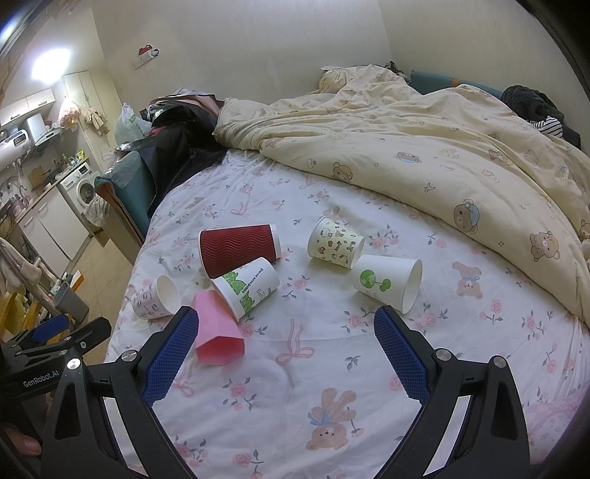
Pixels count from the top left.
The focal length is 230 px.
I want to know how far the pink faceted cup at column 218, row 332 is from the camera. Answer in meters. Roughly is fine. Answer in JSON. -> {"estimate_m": 0.24}
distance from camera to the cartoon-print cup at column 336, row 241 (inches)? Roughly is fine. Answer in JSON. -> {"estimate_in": 13}
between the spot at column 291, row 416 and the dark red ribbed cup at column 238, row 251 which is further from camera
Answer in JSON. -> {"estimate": "dark red ribbed cup at column 238, row 251"}
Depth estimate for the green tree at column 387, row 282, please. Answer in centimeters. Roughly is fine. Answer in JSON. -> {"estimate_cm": 25}
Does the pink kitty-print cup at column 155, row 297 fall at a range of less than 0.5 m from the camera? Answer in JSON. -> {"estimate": true}
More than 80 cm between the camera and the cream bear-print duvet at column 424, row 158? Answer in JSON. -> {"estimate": false}
